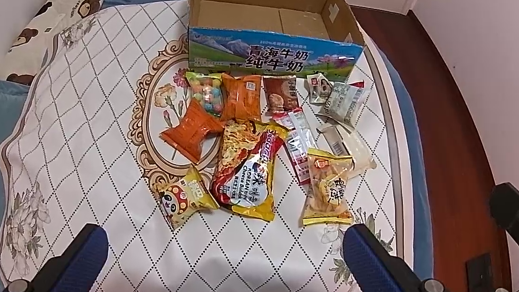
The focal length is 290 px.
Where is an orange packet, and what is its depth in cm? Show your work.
Location: (191, 132)
Opposite edges: (177, 150), (208, 113)
Apparent span = sqrt((208 - 177)**2 + (150 - 113)**2) = 48 px
Actual span ~ 8.2 cm
Distance = focal length * actual span / apparent span = 290 * 8.2 / 48 = 49.5 cm
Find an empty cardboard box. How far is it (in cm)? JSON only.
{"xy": [271, 10], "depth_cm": 63.7}
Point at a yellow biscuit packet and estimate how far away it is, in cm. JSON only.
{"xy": [326, 194], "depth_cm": 42.2}
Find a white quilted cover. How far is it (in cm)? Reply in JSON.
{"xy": [81, 113], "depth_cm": 50.8}
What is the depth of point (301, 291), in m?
0.42
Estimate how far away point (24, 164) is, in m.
0.47
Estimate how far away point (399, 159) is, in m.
0.48
